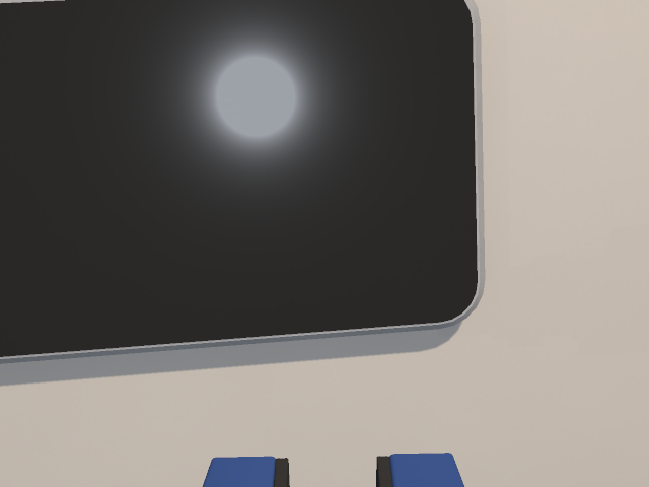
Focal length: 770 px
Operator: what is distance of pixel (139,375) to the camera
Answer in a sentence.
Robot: I'd say 0.162 m.
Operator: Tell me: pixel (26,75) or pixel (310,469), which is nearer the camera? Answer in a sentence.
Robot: Pixel (26,75) sits closer.
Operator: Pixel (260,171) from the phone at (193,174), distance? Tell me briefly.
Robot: Best guess: 0.013 m.
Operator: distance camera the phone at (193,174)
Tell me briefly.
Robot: Close to 0.146 m.
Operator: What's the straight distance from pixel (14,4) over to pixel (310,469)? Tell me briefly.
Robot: Approximately 0.110 m.
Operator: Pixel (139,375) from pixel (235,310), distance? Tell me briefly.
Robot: Close to 0.028 m.
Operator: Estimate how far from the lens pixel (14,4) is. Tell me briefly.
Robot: Roughly 0.138 m from the viewpoint.
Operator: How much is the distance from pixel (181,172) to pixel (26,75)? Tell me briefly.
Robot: Roughly 0.032 m in a straight line.
